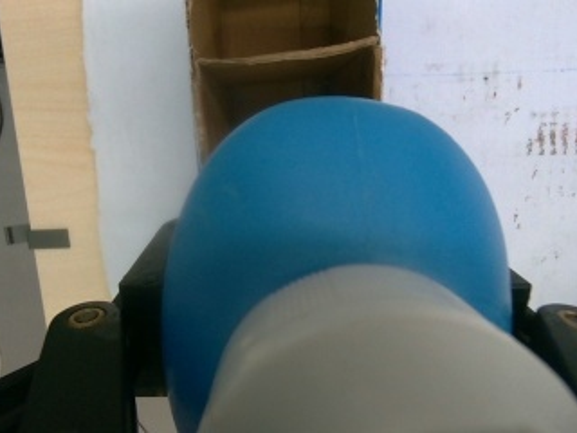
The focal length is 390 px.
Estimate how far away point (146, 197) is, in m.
0.39
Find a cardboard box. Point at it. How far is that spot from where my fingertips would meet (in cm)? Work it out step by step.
Where the fingertips would meet: pixel (300, 243), depth ≈ 11.4 cm
Cardboard box: pixel (273, 60), depth ≈ 21.0 cm
Forward = object depth − fingertip depth = 21.0 − 11.4 = 9.6 cm
Right of the fingertips ≈ -0.6 cm
Down from the fingertips ≈ -9.2 cm
Distance = √(forward² + right² + down²) = √(9.6² + (-0.6)² + (-9.2)²) = 13.3 cm
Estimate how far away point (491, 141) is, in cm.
37.1
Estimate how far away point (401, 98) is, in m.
0.36
